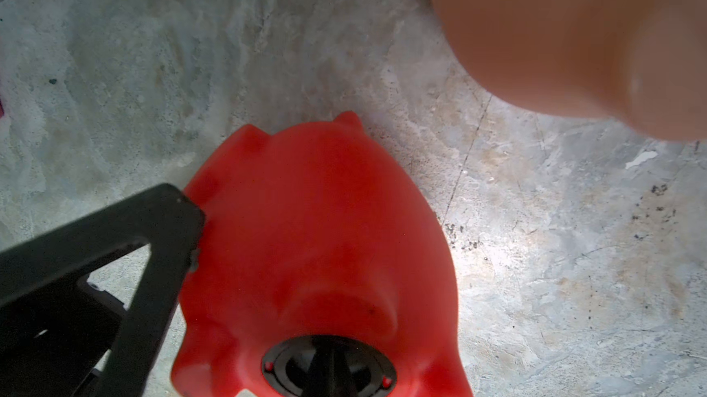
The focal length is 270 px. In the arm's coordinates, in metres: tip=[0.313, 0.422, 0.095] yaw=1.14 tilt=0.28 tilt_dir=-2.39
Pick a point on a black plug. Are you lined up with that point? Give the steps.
Black plug: at (370, 374)
Going straight down, the gripper lands at: (360, 244)
Offset right in the picture: about 0.015 m
Offset up in the picture: about 0.007 m (measured in the arm's xy plane; from this camera angle, the point appears below the landing spot)
Picture right, in the arm's axes = (cos(yaw), sin(yaw)) = (cos(1.14), sin(1.14)) = (0.418, 0.909)
Picture up, in the arm's axes = (-sin(yaw), cos(yaw)) = (-0.909, 0.418)
Move = offset right * picture right + offset up * picture up = 0.015 * (0.418, 0.909) + 0.007 * (-0.909, 0.418) = (0.000, 0.017) m
Goal = tip + move = (0.313, 0.422) + (0.000, 0.017) = (0.313, 0.439) m
Length of the move = sqrt(0.000^2 + 0.017^2) = 0.017 m
Lined up (within 0.02 m)? 0.017 < 0.02, so yes
